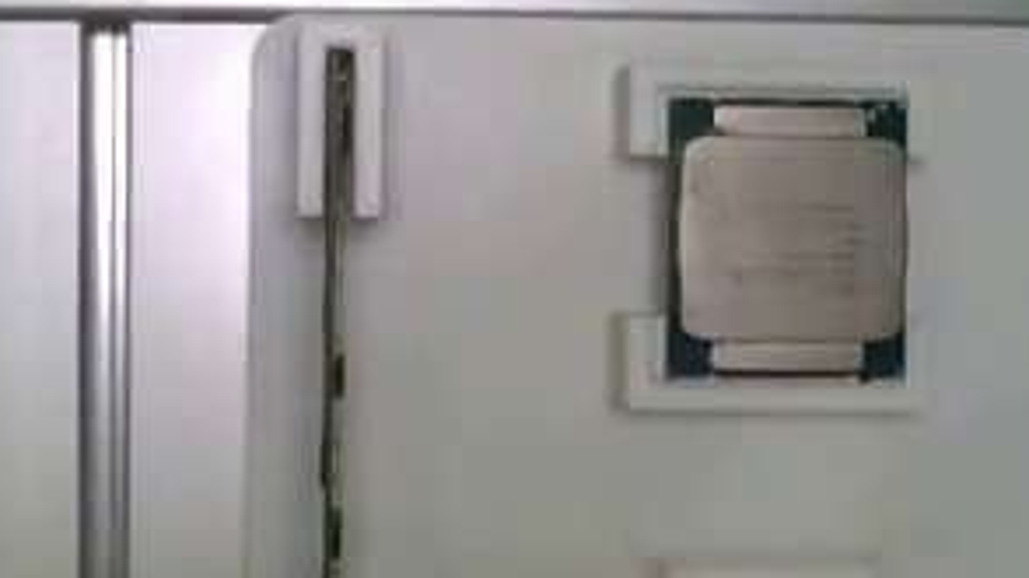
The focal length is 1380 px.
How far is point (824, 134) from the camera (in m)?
0.256
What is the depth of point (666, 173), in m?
0.267
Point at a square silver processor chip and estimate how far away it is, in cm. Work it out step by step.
Position in the image: (789, 222)
Opposite edges: (680, 239), (904, 239)
Size in the image = 904 − 680 = 224 px
Actual size ≈ 4.2 cm
Depth = focal length × actual size ÷ size in the image = 1380 × 4.2 ÷ 224 = 25.9 cm
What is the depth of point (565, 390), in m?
0.266
